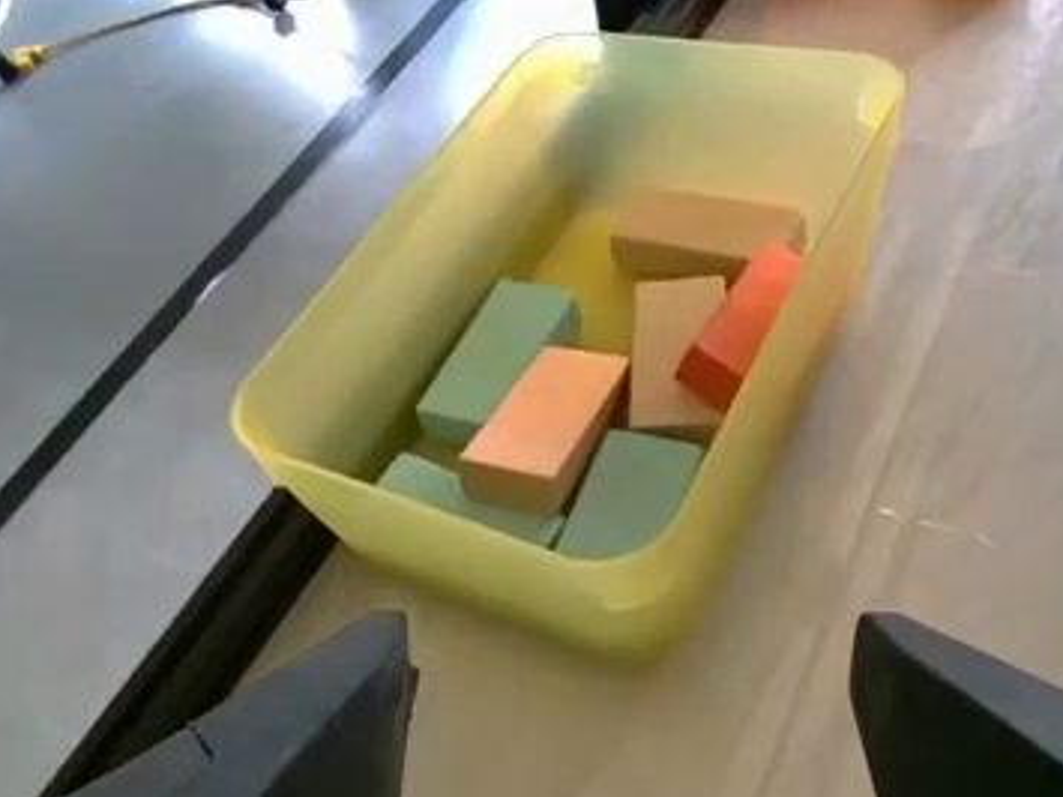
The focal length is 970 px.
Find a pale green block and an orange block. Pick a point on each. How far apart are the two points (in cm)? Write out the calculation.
Pale green block: pixel (528, 313), depth ~ 32.2 cm
Orange block: pixel (528, 453), depth ~ 27.1 cm
Difference across the image ~ 4.9 cm
Depth difference = 32.2 - 27.1 = 5.1 cm
Total distance = sqrt(difference across the image**2 + depth difference**2) = sqrt(4.9**2 + 5.1**2) = 7.1 cm
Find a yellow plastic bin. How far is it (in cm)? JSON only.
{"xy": [621, 112], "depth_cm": 33.0}
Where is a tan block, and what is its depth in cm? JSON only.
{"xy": [675, 304], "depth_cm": 30.7}
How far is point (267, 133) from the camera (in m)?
2.120
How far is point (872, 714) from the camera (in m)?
0.100
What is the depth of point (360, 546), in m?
0.279
